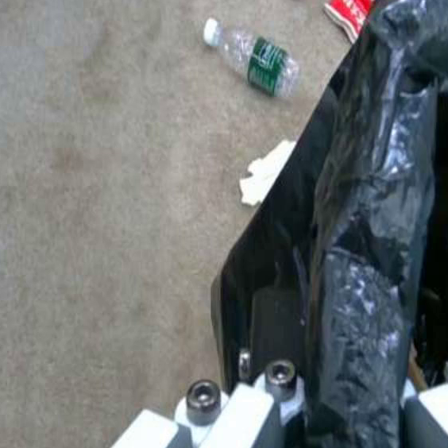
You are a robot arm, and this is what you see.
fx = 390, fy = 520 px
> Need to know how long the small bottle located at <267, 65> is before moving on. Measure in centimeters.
Roughly 17.4 centimeters at its longest.
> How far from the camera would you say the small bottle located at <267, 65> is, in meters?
It's 0.654 meters away.
